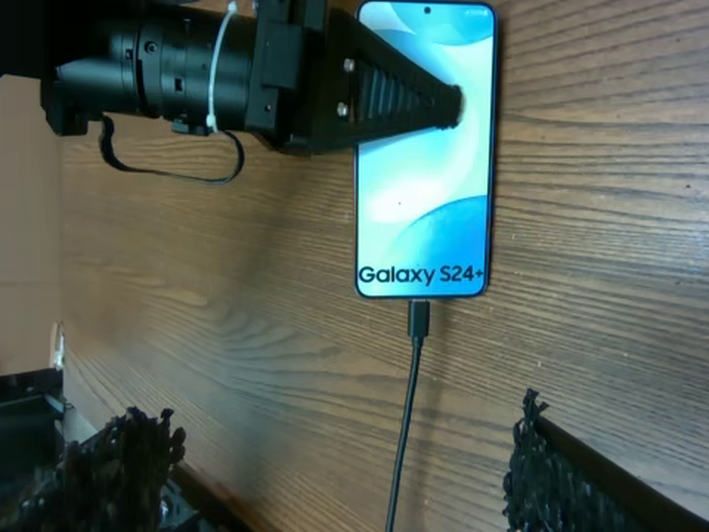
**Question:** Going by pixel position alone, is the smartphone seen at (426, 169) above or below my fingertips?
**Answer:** In the image, the smartphone seen at (426, 169) is above the fingertips.

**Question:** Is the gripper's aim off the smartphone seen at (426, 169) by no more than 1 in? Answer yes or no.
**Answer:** no

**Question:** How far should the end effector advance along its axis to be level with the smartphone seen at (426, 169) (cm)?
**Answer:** It's 19.9 cm.

